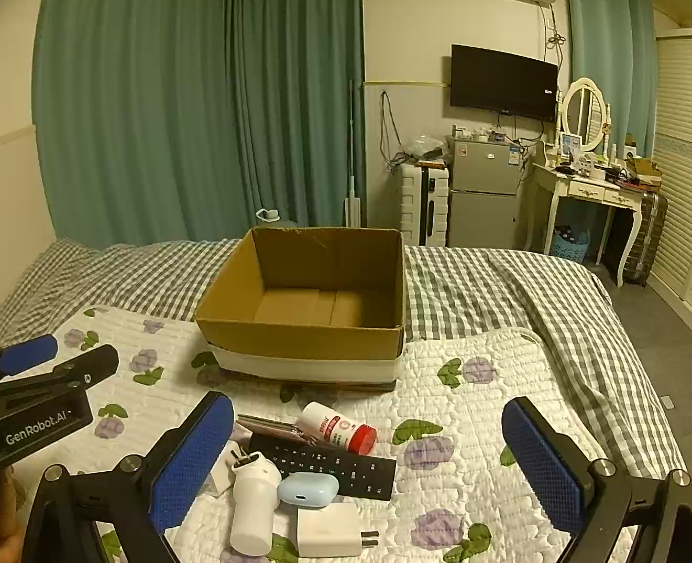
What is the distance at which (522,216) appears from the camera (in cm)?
195.4

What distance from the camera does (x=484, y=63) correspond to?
1546mm

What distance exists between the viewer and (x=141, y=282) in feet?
1.760

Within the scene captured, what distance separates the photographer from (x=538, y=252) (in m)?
1.942

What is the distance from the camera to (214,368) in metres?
0.394

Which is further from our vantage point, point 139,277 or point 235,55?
point 235,55

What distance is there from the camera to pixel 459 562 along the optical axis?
0.171 m

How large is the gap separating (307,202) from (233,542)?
2289 millimetres

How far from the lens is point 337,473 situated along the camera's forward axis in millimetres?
261

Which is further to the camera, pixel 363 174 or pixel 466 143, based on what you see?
pixel 363 174

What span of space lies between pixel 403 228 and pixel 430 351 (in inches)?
58.96

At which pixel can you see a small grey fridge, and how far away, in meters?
(484, 194), 1.675 meters

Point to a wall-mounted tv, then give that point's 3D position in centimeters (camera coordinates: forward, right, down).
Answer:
(503, 82), at (157.9, 95.4, -127.6)

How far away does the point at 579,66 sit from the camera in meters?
1.364

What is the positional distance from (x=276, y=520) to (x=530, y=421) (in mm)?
247

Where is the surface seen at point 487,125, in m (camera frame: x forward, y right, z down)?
(1.785, 0.895, -1.031)

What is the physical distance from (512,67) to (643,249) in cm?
149.6

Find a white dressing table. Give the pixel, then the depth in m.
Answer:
(586, 196), 1.446 m

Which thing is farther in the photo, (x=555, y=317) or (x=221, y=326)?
(x=555, y=317)

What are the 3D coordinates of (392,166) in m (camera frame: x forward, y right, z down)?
(2.066, 0.300, -0.772)
